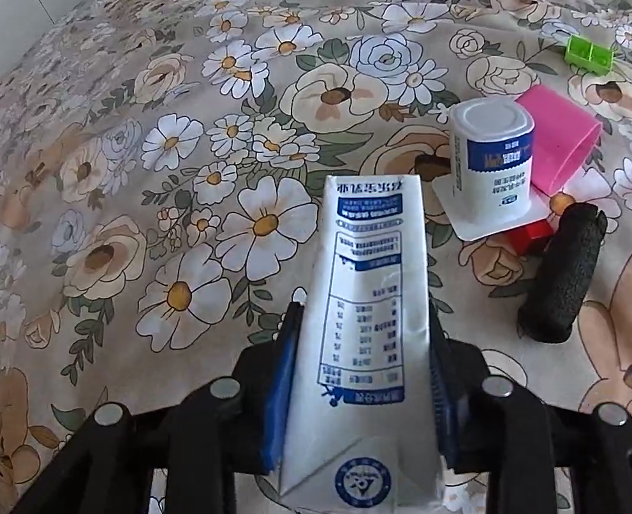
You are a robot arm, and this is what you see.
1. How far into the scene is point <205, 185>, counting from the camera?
29.6 cm
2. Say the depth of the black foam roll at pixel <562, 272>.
18.0 cm
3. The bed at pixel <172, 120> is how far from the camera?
33.9 cm
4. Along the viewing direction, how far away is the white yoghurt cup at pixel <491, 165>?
18.6 cm
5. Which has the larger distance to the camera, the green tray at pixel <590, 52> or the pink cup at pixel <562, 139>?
the green tray
